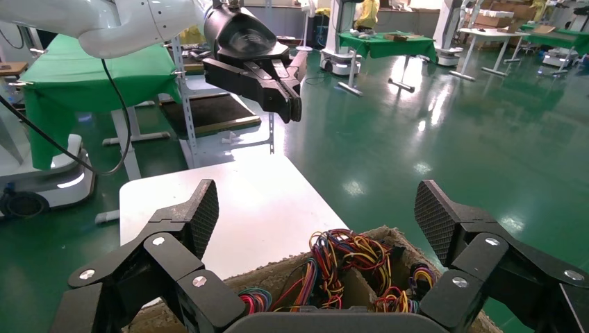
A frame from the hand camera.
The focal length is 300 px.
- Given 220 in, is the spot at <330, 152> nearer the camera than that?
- Yep
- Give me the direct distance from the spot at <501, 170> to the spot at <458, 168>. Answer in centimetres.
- roughly 32.8 cm
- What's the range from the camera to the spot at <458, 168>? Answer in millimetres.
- The camera is 2335 mm from the spot at <458, 168>.
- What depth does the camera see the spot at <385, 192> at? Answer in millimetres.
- 2072 mm or so.
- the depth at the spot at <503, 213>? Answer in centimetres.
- It's about 192.5 cm away.
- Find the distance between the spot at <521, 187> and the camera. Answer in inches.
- Estimated at 84.7 in.
